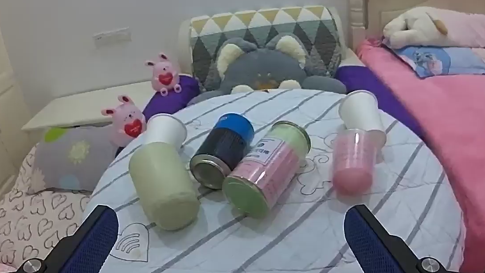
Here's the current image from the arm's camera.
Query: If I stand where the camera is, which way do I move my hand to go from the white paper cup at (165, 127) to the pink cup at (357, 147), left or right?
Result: Right
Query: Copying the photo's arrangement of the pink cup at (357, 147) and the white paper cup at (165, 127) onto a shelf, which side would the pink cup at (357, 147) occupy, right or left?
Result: Right
